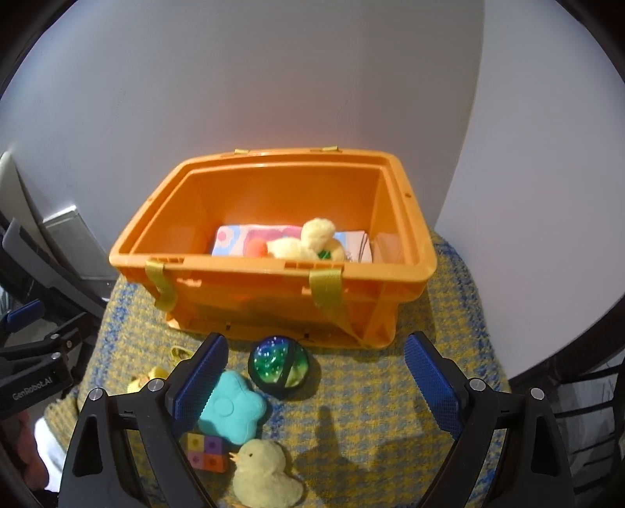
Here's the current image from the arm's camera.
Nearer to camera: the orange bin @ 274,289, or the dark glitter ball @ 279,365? The orange bin.
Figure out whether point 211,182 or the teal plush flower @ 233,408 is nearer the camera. The teal plush flower @ 233,408.
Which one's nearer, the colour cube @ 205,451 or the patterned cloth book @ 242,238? The colour cube.
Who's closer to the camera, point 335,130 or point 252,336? Point 252,336.
